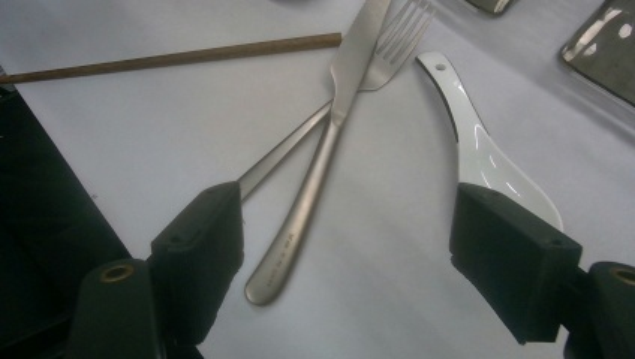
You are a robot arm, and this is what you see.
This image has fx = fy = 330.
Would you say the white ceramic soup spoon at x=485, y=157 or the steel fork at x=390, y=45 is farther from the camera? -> the steel fork
